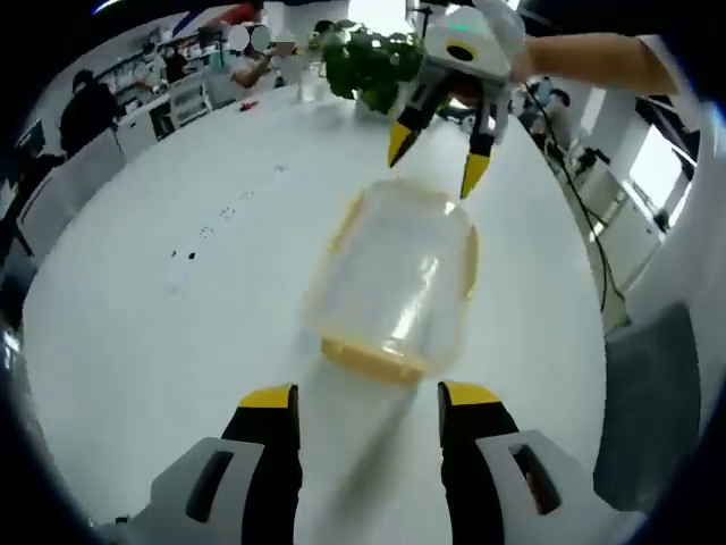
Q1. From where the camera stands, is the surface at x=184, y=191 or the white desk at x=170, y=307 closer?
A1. the white desk at x=170, y=307

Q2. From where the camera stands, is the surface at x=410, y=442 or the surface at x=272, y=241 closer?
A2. the surface at x=410, y=442

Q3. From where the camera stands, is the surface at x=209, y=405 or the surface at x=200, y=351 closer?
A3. the surface at x=209, y=405

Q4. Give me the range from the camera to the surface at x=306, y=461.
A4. approximately 5.5 inches

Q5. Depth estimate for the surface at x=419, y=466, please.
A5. approximately 5.8 inches

